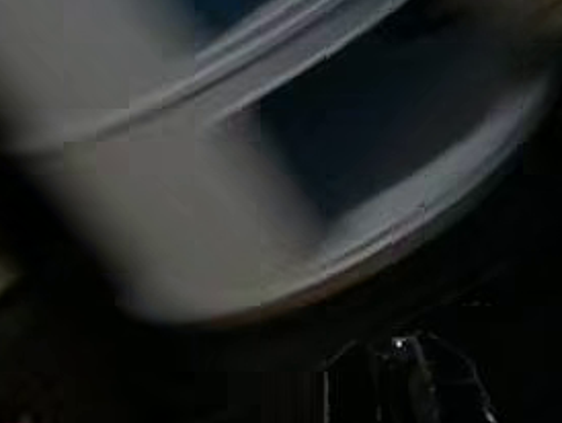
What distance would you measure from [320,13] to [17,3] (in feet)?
0.36

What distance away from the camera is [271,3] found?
0.32 meters

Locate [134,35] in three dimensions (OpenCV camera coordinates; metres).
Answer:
(-0.051, -0.062, 0.304)

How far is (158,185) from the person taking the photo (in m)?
0.34

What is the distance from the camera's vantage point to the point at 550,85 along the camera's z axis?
0.41 metres

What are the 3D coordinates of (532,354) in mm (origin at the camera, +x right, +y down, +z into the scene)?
(84, 48, 273)

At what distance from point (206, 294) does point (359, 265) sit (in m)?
0.07

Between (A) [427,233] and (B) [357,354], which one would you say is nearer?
(B) [357,354]

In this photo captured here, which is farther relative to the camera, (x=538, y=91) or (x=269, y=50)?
(x=538, y=91)

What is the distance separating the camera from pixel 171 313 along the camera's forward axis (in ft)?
1.32

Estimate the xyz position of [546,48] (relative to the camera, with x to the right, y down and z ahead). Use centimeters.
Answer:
(14.1, -8.7, 44.4)

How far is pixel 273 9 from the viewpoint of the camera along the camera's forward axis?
312mm

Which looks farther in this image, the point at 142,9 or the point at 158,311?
the point at 158,311

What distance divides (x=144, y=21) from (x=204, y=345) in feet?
0.52

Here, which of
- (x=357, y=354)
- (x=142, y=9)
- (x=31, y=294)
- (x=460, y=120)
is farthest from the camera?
(x=31, y=294)

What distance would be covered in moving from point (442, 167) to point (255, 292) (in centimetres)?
9.8

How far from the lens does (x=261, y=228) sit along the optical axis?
0.34 m

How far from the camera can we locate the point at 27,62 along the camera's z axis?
1.075 ft

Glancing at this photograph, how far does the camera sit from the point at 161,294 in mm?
398

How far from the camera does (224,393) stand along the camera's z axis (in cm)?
35.2

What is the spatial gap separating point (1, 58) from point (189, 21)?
0.268ft

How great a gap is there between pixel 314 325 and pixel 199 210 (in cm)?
6.9

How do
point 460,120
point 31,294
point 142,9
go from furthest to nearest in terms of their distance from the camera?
1. point 31,294
2. point 460,120
3. point 142,9
